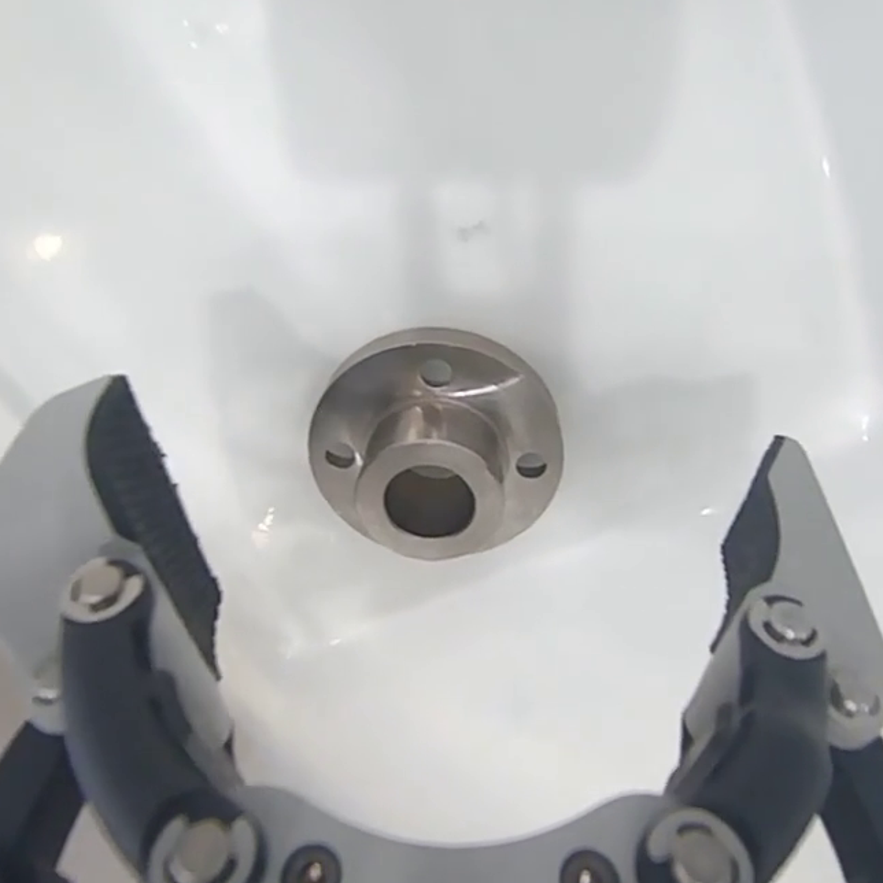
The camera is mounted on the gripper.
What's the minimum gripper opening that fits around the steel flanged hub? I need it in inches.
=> 2.1 inches.
